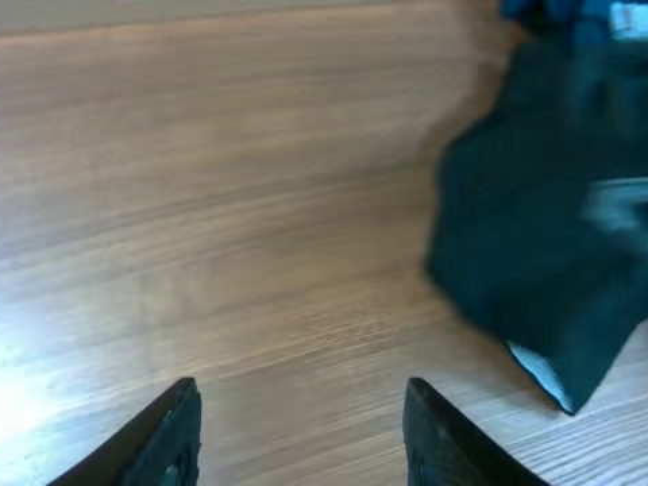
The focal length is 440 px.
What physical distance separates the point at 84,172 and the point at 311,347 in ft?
0.860

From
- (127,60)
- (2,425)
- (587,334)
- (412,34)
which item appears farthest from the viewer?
(412,34)

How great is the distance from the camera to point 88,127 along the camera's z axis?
0.411m

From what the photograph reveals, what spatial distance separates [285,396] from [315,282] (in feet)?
0.332

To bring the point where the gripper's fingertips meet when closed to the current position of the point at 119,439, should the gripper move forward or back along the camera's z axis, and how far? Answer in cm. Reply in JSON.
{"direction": "back", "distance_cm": 3.1}

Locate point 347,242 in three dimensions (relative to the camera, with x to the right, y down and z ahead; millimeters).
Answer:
(22, -1, 419)

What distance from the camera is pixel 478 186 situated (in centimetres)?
43.7

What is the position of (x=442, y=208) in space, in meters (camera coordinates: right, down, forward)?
(0.119, -0.035, 0.449)

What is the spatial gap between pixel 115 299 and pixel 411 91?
0.378 m

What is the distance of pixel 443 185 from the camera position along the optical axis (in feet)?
1.509

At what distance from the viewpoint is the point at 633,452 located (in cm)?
40.0

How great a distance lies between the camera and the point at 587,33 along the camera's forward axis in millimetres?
504

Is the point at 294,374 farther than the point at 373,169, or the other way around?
the point at 373,169

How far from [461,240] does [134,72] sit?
37.0 centimetres

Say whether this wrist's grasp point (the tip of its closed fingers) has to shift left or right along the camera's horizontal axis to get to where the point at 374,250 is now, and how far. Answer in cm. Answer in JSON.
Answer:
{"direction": "right", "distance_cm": 5.3}

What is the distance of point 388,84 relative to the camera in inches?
19.67

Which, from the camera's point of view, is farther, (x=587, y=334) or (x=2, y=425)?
(x=587, y=334)

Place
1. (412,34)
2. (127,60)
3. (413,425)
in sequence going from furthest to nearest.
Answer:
(412,34) → (127,60) → (413,425)

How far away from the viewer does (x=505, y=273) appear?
15.38 inches

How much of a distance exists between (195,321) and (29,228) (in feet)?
0.545

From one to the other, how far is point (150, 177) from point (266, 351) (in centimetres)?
19.5

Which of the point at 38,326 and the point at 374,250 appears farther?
the point at 374,250

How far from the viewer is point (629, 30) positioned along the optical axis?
51.6cm

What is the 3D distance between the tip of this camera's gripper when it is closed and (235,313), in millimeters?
291

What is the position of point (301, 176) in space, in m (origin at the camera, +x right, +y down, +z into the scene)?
(-0.023, -0.066, 0.436)

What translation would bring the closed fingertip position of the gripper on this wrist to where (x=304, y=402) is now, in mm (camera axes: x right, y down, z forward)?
(-12, 98, 266)

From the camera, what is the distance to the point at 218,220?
0.403 metres
